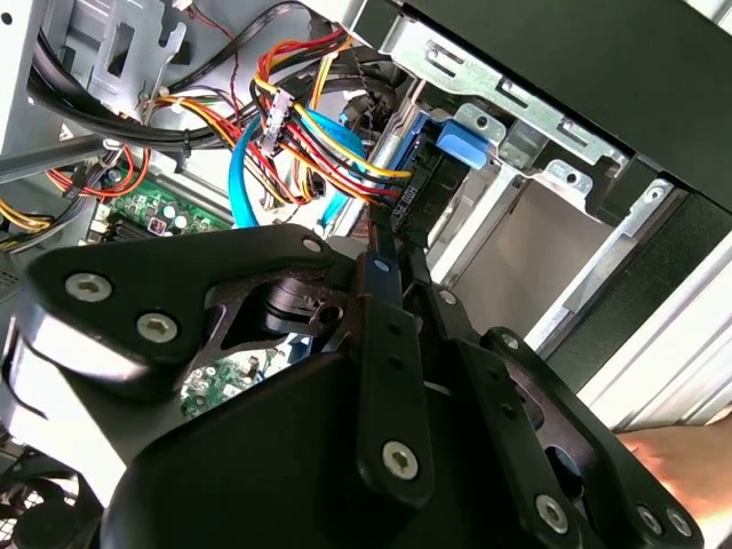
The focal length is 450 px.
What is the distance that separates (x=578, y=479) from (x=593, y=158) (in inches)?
3.71

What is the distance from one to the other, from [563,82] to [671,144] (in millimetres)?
38

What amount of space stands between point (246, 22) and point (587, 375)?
0.883ft

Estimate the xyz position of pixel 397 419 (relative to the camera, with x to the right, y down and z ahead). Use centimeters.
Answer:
(0.5, 2.3, 7.0)

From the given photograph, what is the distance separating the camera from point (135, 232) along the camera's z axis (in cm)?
31.4

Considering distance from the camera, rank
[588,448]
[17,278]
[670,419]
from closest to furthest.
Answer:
[588,448] → [17,278] → [670,419]

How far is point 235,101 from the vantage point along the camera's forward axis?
285mm

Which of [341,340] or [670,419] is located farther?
[670,419]

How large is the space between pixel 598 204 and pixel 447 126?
5.5 cm

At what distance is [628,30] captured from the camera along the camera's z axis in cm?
12.0

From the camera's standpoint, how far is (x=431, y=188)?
0.524ft

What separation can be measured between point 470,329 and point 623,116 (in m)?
0.08

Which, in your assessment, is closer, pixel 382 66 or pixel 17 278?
pixel 382 66

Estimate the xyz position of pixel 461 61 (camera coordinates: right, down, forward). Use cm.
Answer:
(2.8, -6.1, 12.9)

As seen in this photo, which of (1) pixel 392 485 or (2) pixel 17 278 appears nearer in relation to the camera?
(1) pixel 392 485

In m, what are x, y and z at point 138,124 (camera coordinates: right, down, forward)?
(-0.118, -0.078, 0.235)

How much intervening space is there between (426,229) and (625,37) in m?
0.08

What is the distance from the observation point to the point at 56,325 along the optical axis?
0.205ft

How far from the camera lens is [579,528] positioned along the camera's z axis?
6.6 centimetres

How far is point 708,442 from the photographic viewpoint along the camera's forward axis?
362 mm

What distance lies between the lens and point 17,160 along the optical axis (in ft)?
0.70

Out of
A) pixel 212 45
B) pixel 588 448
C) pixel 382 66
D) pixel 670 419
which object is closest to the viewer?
pixel 588 448

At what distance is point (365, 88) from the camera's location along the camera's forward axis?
230 mm
